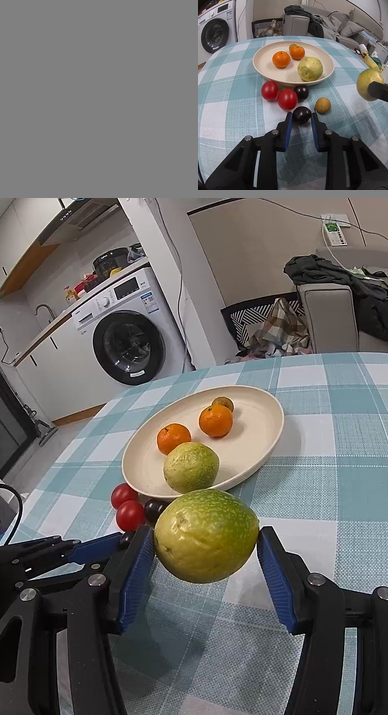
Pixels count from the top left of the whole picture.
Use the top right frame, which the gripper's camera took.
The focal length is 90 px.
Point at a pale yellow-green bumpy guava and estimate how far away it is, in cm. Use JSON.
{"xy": [310, 69], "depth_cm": 14.5}
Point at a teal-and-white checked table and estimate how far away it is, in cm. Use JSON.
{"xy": [231, 90], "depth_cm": 14.2}
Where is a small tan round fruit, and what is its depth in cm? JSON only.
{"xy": [323, 105], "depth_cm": 13.2}
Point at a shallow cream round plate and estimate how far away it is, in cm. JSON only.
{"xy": [257, 63], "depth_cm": 18.2}
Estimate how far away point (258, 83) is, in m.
0.16
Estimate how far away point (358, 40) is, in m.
1.07
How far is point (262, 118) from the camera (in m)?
0.12
